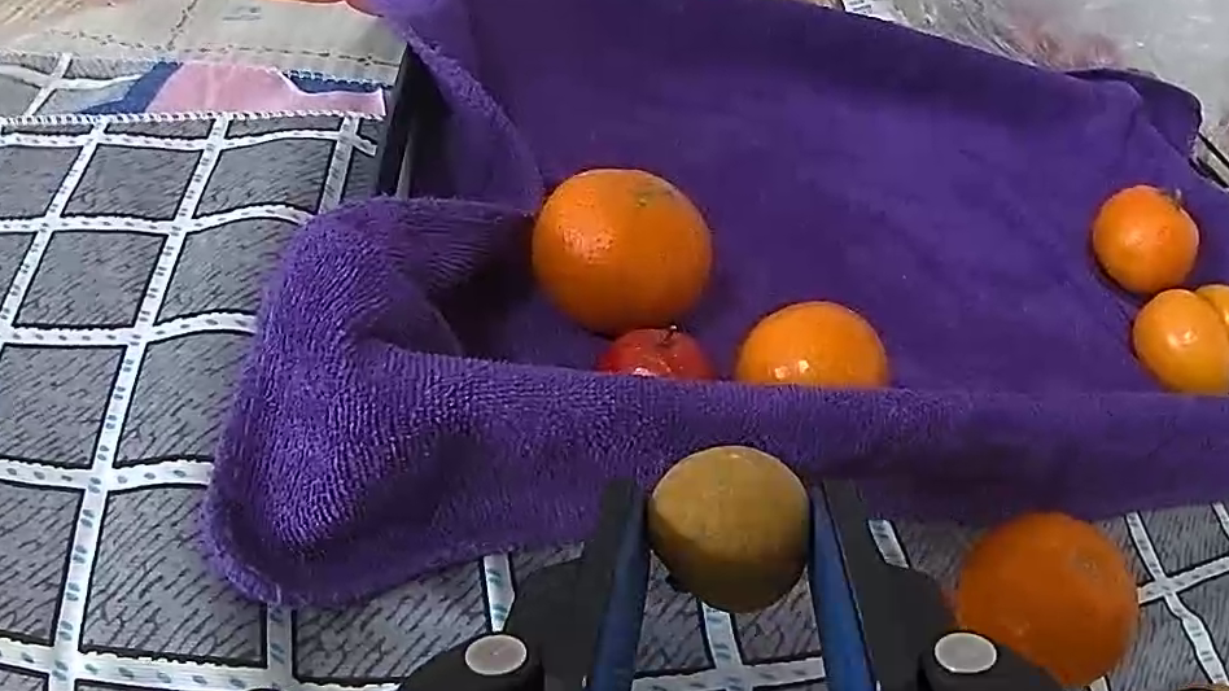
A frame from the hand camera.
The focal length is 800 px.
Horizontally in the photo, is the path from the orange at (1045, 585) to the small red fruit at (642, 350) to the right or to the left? left
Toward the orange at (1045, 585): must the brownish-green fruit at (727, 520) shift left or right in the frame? right
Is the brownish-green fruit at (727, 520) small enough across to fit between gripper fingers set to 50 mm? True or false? true
